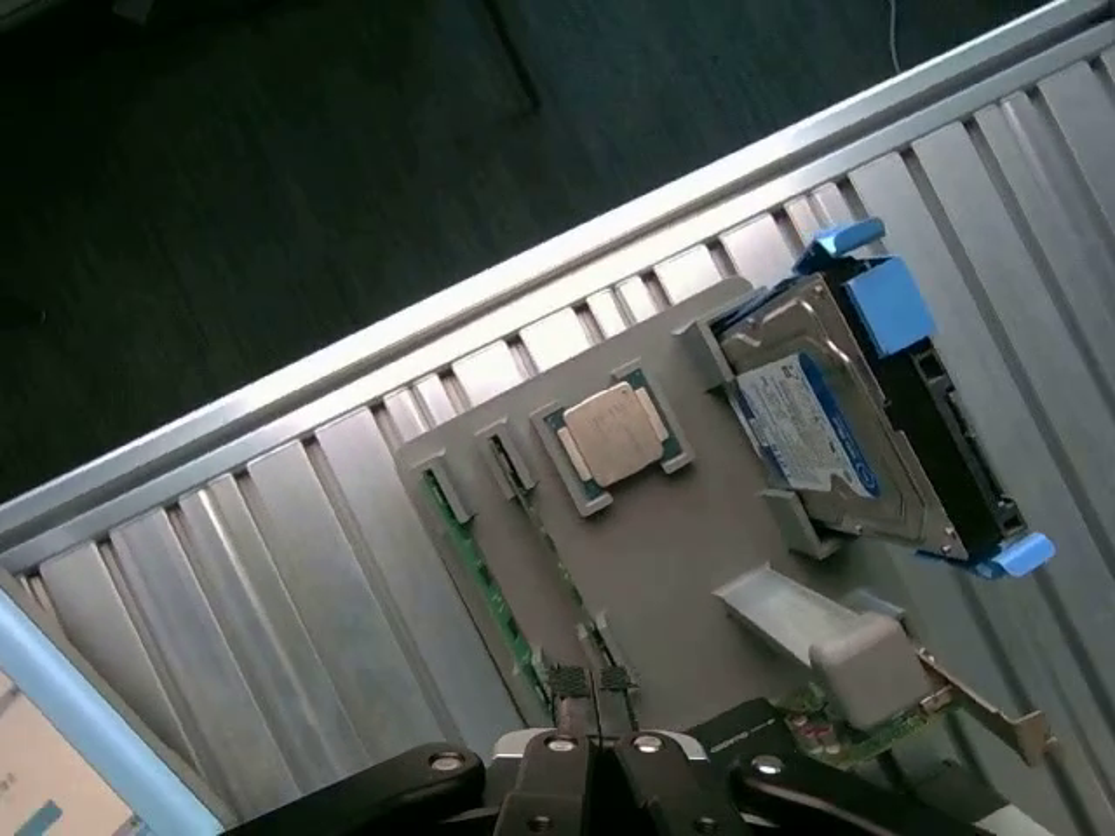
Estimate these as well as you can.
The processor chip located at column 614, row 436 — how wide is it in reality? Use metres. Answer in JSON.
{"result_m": 0.05}
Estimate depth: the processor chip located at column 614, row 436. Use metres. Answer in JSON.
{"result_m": 0.34}
